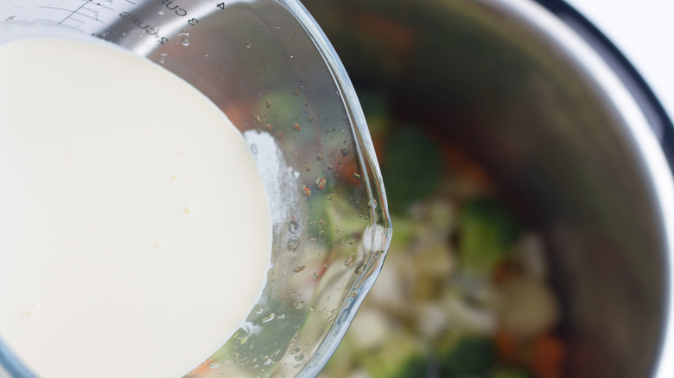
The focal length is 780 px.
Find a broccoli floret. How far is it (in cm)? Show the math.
Pixel: (486, 235)
Opposite edges: (478, 273), (493, 199)
Apparent span = √((493 - 478)² + (273 - 199)²) = 76 px
Physical span ≈ 3.7 cm
Distance = focal length · physical span / apparent span = 780 · 3.7 / 76 = 38.0 cm
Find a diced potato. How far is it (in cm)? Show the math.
Pixel: (528, 307)
Opposite edges: (518, 277), (537, 334)
Apparent span = √((537 - 518)² + (334 - 277)²) = 60 px
Physical span ≈ 2.9 cm
Distance = focal length · physical span / apparent span = 780 · 2.9 / 60 = 37.7 cm
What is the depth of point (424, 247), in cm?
38.0
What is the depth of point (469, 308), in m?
0.38
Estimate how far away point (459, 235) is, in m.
0.38
